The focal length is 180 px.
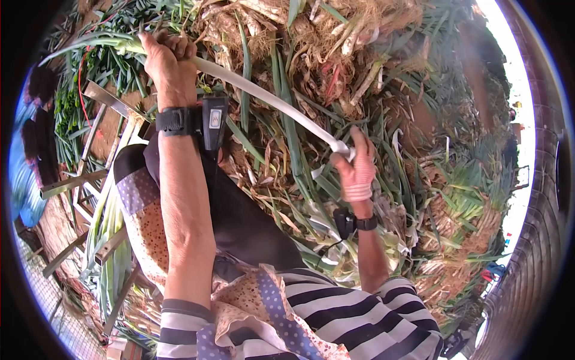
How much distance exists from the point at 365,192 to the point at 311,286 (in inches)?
8.09

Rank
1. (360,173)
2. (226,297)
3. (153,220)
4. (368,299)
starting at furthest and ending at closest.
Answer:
(360,173) → (153,220) → (226,297) → (368,299)

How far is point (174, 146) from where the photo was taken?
0.191m

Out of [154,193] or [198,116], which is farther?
[154,193]

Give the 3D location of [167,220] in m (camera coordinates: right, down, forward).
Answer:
(-0.163, 0.060, 0.203)

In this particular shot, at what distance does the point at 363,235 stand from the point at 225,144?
1.747 feet

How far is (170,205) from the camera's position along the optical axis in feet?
0.659

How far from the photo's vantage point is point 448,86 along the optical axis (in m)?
0.761

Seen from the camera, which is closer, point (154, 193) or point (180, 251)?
point (180, 251)

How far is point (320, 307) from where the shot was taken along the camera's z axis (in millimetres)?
183

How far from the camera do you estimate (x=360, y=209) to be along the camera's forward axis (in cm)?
35.1

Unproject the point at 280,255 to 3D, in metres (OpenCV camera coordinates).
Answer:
(-0.018, 0.158, 0.346)

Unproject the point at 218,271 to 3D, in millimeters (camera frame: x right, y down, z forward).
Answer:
(-134, 180, 299)

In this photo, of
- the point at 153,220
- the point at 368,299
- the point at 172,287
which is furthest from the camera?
the point at 153,220

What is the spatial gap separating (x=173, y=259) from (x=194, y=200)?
89 millimetres

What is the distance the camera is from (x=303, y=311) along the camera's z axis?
0.579 ft

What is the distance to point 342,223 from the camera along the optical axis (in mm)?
364

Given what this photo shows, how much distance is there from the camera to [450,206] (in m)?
0.717

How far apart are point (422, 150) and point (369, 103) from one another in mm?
526

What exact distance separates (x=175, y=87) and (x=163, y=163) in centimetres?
9.6

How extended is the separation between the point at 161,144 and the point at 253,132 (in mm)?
512

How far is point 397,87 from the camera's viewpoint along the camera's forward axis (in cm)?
81.5

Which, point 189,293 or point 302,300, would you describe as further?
point 302,300
